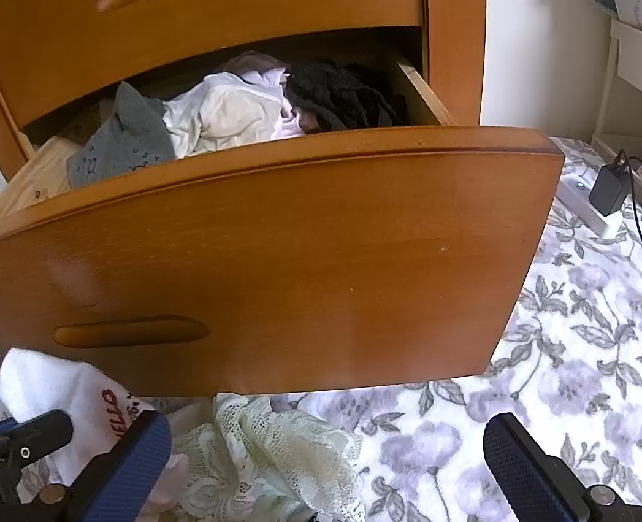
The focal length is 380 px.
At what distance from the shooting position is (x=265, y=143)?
0.379 feet

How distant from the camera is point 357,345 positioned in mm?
174

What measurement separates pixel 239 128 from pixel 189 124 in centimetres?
5.3

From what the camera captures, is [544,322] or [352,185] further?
[544,322]

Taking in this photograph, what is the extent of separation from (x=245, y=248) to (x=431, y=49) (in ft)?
0.73

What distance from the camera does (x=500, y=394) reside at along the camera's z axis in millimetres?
305

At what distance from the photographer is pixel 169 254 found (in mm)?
131

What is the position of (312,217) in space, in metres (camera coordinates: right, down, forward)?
(-0.003, -0.014, 0.122)

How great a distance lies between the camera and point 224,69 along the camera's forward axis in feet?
1.00

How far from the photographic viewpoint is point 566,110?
1.994ft

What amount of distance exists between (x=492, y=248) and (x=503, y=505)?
9.60 inches

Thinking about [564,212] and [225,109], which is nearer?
[225,109]

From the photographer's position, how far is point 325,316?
158 millimetres

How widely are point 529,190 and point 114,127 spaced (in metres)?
0.33

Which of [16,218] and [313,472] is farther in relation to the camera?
[313,472]

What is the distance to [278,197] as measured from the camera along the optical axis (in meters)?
0.12

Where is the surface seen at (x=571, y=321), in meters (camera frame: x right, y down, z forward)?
(0.277, 0.060, 0.346)

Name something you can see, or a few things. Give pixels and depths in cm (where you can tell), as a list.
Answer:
- sock (54,386): 14.4 cm
- black charger (609,190): 39.5 cm
- pale green lace garment (256,466)
- grey floral sheet (593,392): 28.5 cm
